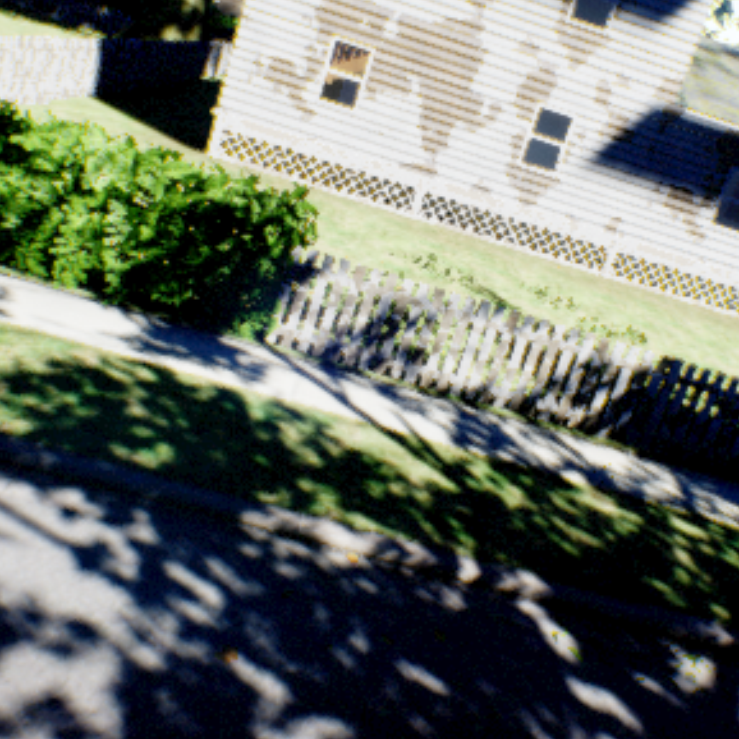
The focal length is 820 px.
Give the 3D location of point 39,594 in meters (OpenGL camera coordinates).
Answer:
(-2.01, -1.33, -5.50)

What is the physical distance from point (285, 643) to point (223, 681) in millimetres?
539

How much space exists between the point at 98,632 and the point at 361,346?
6073 millimetres

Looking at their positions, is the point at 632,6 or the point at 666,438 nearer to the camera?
the point at 666,438

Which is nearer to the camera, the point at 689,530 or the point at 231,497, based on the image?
the point at 231,497

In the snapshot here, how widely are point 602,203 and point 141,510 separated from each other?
15510 millimetres

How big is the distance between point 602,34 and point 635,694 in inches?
616

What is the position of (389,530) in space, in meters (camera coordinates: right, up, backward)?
(0.20, -1.27, -7.01)

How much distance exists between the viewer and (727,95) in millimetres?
18433

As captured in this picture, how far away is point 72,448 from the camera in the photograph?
678 centimetres

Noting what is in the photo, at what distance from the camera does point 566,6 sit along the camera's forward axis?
17.5 m

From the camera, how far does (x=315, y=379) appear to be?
9292mm

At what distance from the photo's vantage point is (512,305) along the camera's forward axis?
15046mm

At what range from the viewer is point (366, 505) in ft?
23.8

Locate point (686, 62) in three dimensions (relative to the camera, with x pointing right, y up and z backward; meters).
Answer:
(7.46, 7.20, -17.83)

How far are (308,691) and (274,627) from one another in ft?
1.80

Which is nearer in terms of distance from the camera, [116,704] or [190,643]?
[116,704]

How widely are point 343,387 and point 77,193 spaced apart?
12.3 feet

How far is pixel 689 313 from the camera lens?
62.9 feet

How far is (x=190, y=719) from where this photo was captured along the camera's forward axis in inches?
196

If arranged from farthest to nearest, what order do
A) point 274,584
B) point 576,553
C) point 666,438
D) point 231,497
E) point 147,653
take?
point 666,438 → point 576,553 → point 231,497 → point 274,584 → point 147,653

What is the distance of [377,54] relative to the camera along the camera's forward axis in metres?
18.1

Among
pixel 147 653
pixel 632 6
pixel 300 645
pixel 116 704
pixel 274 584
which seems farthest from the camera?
pixel 632 6
